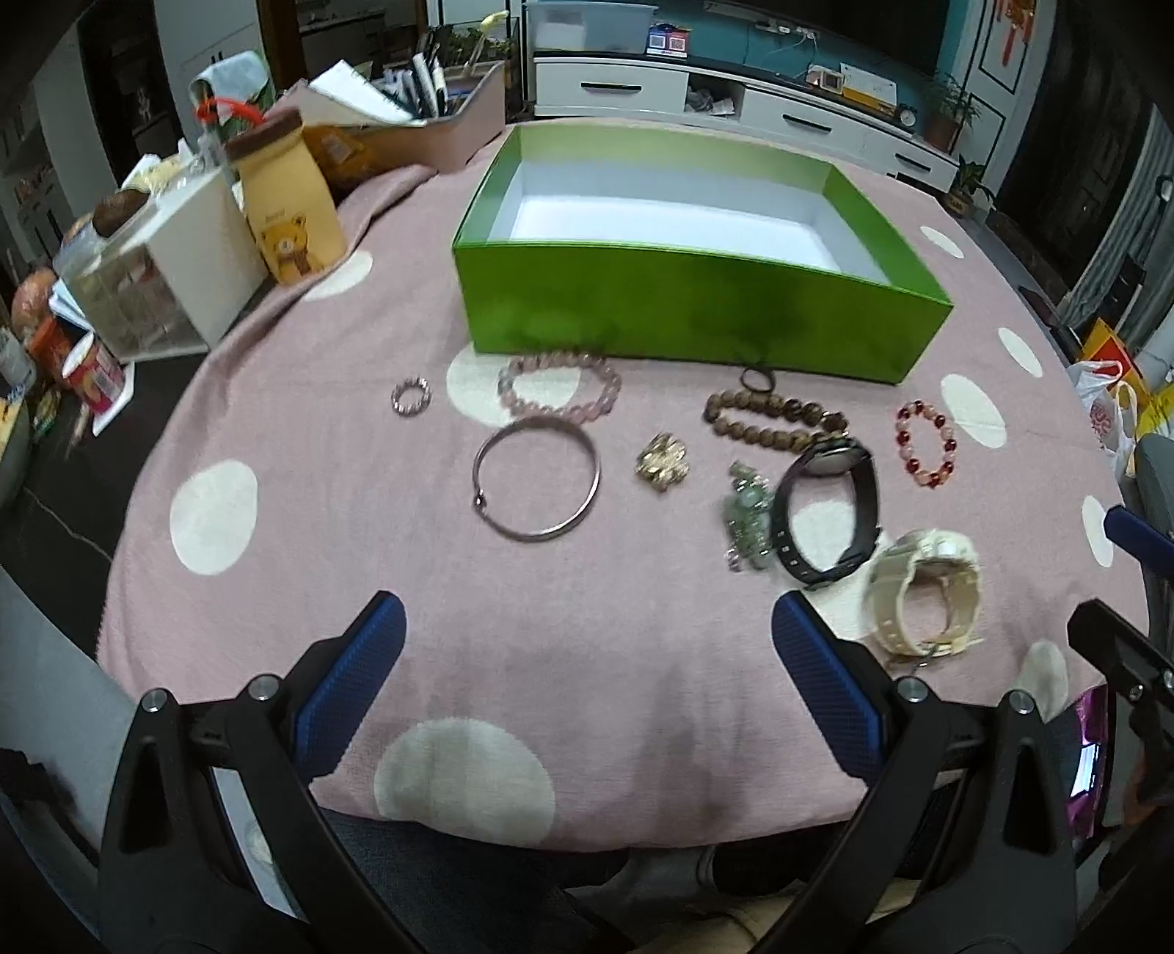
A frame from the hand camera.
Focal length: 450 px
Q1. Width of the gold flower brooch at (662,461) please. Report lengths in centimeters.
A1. Around 2.2 centimeters

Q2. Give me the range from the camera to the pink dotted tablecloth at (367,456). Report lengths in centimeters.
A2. Around 20.8 centimeters

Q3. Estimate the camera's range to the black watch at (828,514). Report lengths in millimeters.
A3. Around 199 millimeters

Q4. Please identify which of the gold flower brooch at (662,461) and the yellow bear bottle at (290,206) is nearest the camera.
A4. The gold flower brooch

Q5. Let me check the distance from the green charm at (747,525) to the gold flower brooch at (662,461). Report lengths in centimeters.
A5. Around 4.7 centimeters

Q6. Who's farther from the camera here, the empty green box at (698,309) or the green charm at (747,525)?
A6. The empty green box

